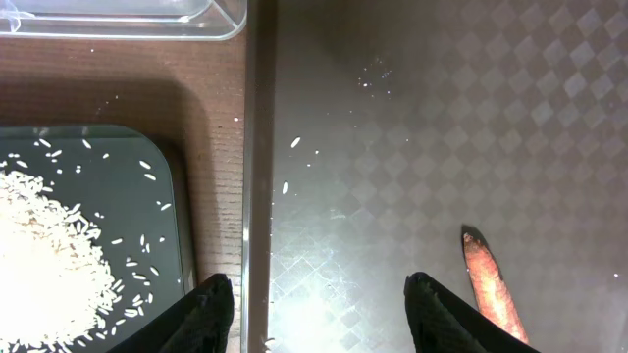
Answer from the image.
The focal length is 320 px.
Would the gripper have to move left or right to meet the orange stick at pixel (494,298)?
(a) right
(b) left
(a) right

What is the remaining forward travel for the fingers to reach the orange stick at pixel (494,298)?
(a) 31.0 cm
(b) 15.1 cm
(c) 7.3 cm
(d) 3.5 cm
(c) 7.3 cm

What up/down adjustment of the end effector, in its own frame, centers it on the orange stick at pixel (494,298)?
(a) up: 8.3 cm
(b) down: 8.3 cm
(b) down: 8.3 cm

